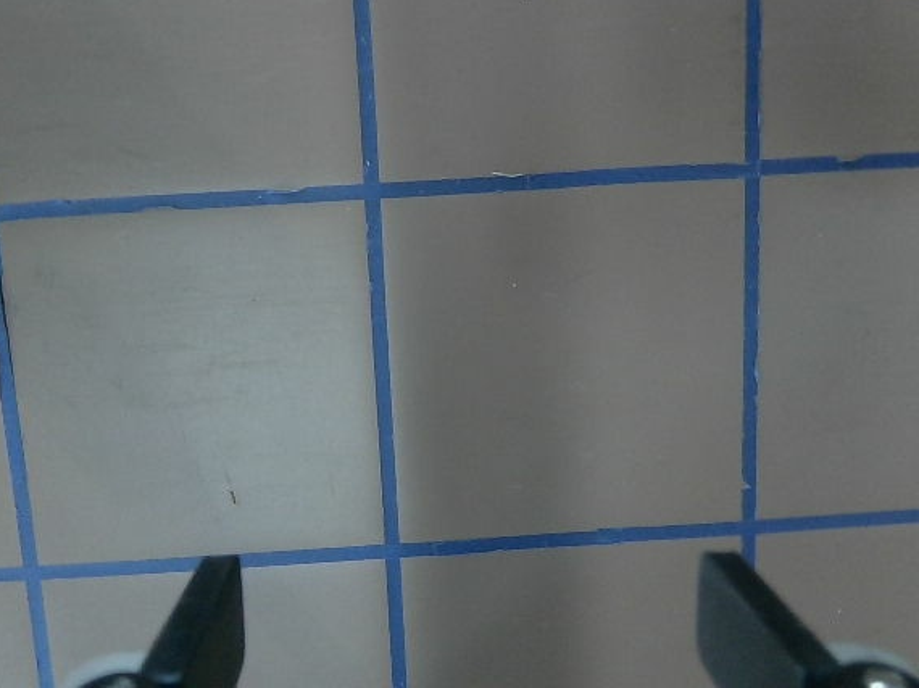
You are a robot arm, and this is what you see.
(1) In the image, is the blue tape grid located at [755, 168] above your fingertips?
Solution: Yes.
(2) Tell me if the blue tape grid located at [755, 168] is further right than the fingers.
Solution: yes
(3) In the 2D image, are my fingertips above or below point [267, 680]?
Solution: In the 2D image, the fingertips are above point [267, 680].
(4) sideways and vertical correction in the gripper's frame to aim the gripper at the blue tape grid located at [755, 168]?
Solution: Move the gripper 207 mm right and 110 mm up.
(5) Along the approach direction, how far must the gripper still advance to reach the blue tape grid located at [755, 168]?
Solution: 323 mm ahead.
